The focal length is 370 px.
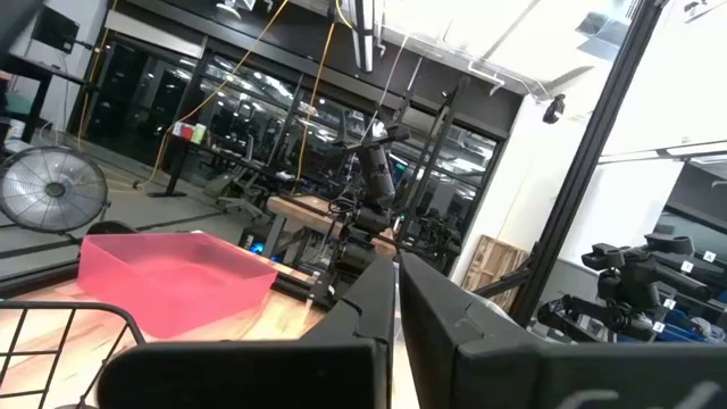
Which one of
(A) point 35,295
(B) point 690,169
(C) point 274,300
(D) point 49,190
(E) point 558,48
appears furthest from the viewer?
(B) point 690,169

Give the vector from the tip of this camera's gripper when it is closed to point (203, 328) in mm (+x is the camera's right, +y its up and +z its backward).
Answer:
(-241, -153, -413)

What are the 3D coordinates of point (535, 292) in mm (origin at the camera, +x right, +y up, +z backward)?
(347, -173, -750)

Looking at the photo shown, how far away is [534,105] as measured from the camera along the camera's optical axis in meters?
4.885

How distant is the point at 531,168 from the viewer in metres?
4.865

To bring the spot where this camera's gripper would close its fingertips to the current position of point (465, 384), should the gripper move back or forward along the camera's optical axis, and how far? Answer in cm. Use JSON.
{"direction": "back", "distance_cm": 5.3}

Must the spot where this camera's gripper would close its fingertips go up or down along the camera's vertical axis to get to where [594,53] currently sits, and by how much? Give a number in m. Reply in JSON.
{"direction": "up", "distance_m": 1.248}

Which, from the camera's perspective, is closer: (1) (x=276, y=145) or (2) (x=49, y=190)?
(2) (x=49, y=190)

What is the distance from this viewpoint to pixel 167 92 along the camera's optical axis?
15.746 ft

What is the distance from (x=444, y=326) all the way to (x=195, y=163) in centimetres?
530.2

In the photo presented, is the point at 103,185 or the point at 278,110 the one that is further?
the point at 278,110

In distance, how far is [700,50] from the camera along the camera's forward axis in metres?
2.786

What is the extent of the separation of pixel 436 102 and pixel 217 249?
15.213 ft

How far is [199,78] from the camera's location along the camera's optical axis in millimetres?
4819

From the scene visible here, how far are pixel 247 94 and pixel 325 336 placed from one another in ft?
17.282

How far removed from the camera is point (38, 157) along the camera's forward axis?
222.4cm

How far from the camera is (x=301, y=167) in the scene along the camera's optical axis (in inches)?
189.91

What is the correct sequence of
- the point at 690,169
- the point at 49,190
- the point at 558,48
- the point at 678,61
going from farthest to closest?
the point at 690,169, the point at 558,48, the point at 678,61, the point at 49,190

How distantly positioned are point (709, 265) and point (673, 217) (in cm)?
63.2

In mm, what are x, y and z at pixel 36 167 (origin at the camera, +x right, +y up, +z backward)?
(-2011, 248, -2226)

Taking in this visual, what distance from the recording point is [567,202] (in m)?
0.736

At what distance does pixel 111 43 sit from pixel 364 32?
11.914 feet

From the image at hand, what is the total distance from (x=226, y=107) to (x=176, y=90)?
27.00 inches

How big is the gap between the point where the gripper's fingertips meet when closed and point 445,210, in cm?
528.3

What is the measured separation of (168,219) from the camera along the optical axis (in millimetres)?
3651

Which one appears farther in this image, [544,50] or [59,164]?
[544,50]

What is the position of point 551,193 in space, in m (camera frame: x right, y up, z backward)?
(2.419, 0.189, -4.774)
